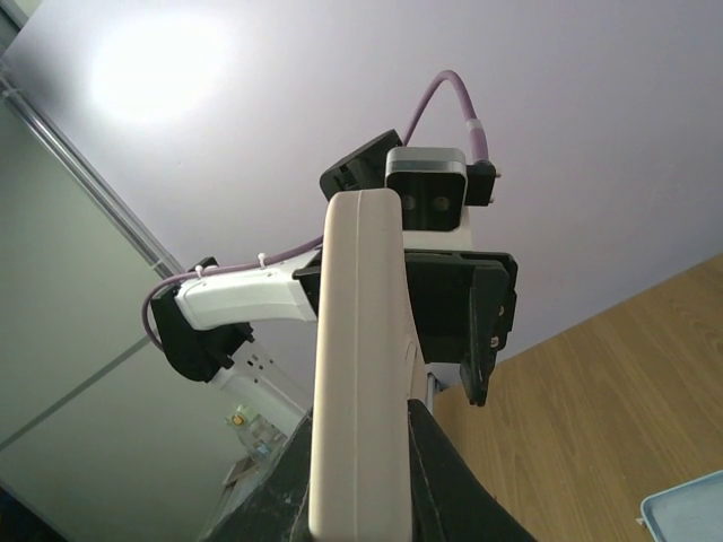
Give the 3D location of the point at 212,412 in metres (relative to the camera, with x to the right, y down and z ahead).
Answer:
(-0.346, 0.322, 1.014)

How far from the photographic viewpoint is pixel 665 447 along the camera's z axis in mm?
466

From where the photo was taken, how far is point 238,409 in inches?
35.35

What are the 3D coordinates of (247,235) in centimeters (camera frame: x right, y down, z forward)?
(-20.9, -6.8, 80.2)

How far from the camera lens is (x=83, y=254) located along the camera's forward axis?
2.881ft

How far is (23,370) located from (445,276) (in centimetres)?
115.7

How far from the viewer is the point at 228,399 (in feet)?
3.25

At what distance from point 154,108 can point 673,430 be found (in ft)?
2.82

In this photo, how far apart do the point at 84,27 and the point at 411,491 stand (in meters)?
0.89

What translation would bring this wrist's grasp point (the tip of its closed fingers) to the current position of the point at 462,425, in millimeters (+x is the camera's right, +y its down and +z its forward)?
(158, 210, 607)

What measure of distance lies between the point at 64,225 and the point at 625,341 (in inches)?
39.44

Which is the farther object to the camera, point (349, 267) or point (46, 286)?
point (46, 286)

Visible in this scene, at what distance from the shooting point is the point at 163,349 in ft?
1.72

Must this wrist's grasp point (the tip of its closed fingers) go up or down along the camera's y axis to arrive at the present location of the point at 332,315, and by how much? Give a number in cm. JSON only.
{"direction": "up", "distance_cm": 2.7}

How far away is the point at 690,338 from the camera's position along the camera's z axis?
0.56 m

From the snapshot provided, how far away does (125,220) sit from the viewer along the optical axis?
80.3 centimetres

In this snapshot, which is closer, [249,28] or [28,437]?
[249,28]

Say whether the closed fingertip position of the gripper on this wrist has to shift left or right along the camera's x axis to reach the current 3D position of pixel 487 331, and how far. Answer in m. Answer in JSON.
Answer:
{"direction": "right", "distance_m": 0.060}

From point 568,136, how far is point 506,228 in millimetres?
167

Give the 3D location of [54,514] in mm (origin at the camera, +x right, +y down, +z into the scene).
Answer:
(-855, 670, 1213)

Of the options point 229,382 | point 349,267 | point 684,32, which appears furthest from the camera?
point 684,32

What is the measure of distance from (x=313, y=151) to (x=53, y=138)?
1.529ft

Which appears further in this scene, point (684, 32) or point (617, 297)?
point (617, 297)

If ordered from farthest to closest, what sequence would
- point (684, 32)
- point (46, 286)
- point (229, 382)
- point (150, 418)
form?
point (150, 418), point (46, 286), point (684, 32), point (229, 382)

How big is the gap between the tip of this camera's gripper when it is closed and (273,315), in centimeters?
36.0

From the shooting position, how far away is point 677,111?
0.63 metres

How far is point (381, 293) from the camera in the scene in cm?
6.3
